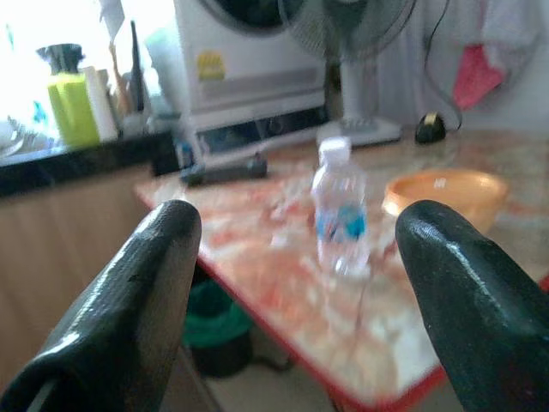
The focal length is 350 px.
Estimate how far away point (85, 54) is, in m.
1.323
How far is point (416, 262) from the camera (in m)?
0.090
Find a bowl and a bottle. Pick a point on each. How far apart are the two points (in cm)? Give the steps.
Bowl: at (445, 196), depth: about 40.6 cm
Bottle: at (340, 211), depth: about 33.3 cm
Difference across the image: about 13.8 cm
Depth difference = 40.6 - 33.3 = 7.3 cm
Straight-line distance = sqrt(difference across the image^2 + depth difference^2) = sqrt(13.8^2 + 7.3^2) = 15.6 cm
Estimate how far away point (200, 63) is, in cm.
107.0
